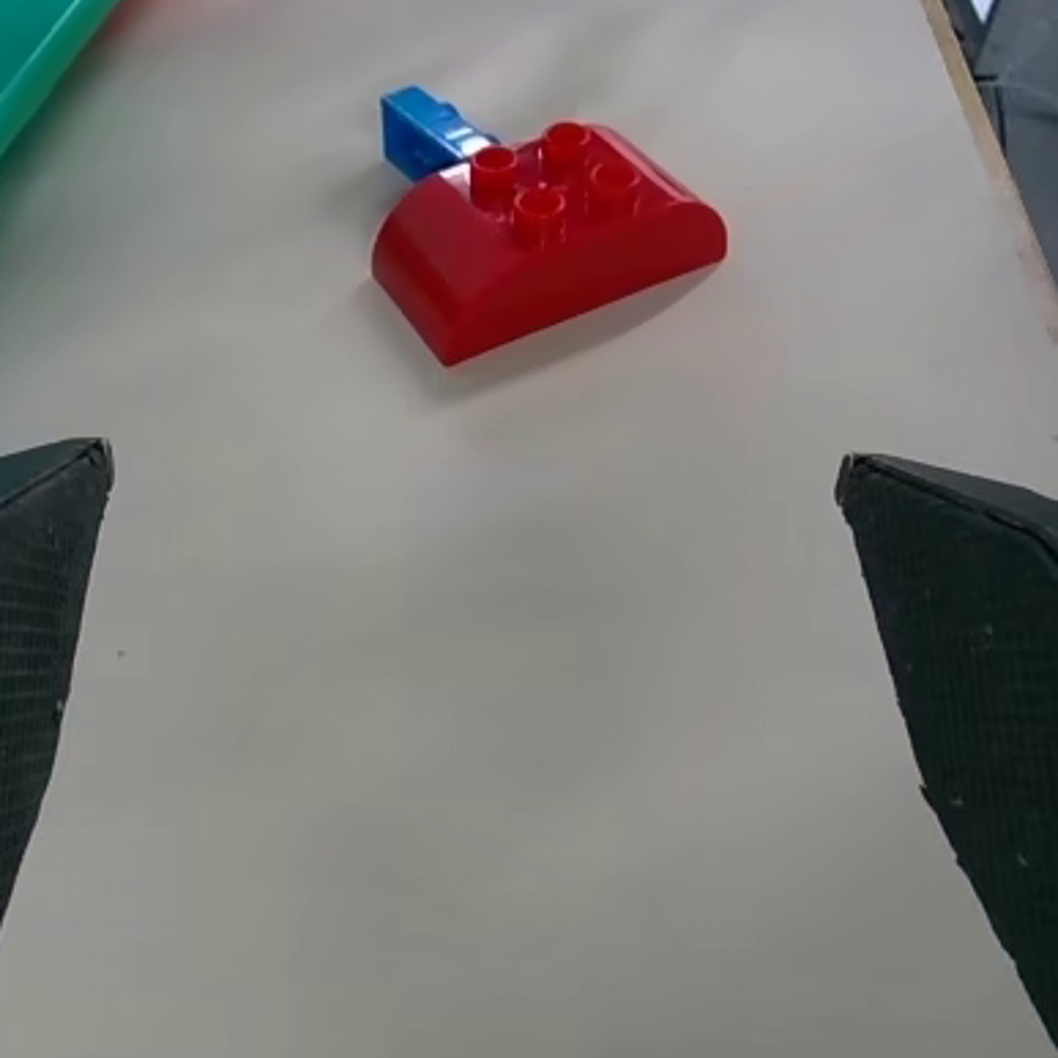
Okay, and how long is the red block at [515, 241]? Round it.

0.06 m.

